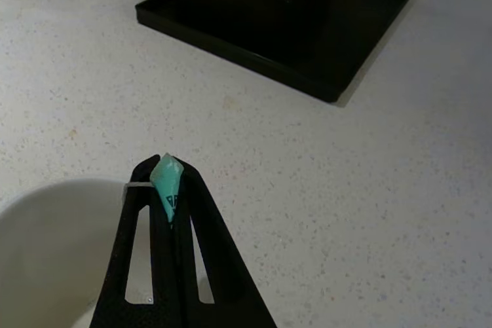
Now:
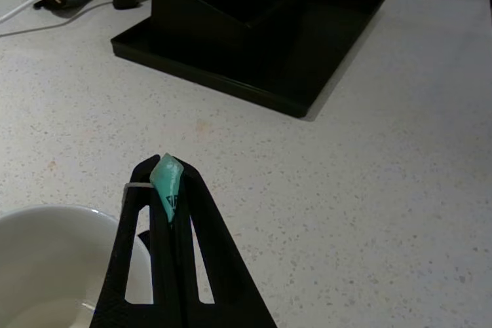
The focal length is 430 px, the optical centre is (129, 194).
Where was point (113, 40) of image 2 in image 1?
[138, 7]
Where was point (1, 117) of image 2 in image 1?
[19, 79]
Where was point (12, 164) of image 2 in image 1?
[31, 130]
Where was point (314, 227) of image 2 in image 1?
[345, 217]
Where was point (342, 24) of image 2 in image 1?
[374, 8]
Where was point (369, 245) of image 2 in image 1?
[401, 239]
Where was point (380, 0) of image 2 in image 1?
out of view
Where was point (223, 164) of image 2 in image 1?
[251, 145]
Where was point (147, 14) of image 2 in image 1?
out of view
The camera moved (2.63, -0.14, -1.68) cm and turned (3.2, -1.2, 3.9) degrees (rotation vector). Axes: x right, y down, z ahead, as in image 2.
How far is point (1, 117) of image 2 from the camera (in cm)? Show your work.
Match in image 1: (19, 79)
Lens distortion: small
Corrected for the turn = (19, 79) rotated by (-3.2, 1.2, -3.9) degrees = (23, 112)
Shift in x = 23 − 1 = 22 px
Pixels from centre = 23 − 129 = -106 px
Depth = (focal length × move right − pixels from centre × move ahead) ÷ shift = (430 × 2.63 − (-106) × (-1.68)) ÷ 22 = (1130.9 − 178.08) ÷ 22 = 952.82 ÷ 22 = 43.3 cm
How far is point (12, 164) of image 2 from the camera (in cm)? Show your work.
Match in image 1: (31, 130)
Lens distortion: small
Corrected for the turn = (31, 130) rotated by (-3.2, 1.2, -3.9) degrees = (38, 161)
Shift in x = 38 − 12 = 26 px
Pixels from centre = 38 − 129 = -91 px
Depth = (focal length × move right − pixels from centre × move ahead) ÷ shift = (430 × 2.63 − (-91) × (-1.68)) ÷ 26 = (1130.9 − 152.88) ÷ 26 = 978.02 ÷ 26 = 37.6 cm
